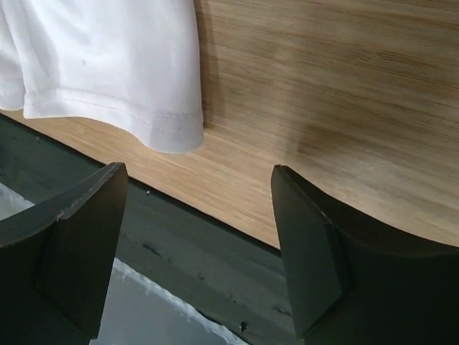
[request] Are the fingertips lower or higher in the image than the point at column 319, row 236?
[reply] higher
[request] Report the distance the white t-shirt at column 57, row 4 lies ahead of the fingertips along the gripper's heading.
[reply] 8.1 cm
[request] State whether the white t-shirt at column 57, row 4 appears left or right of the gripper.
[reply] left
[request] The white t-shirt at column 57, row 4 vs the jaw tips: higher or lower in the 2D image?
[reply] higher
